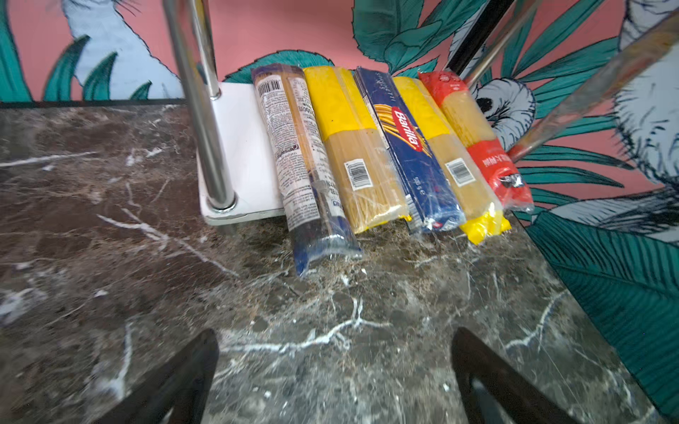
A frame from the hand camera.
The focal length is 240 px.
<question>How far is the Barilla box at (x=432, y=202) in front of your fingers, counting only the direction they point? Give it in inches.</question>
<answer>7.6 in</answer>
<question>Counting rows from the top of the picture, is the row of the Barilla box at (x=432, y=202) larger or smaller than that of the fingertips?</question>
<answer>smaller</answer>
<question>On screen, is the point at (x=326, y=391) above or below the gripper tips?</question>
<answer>below</answer>
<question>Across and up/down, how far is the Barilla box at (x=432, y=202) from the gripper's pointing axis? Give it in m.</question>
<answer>right by 0.123 m, down by 0.037 m</answer>
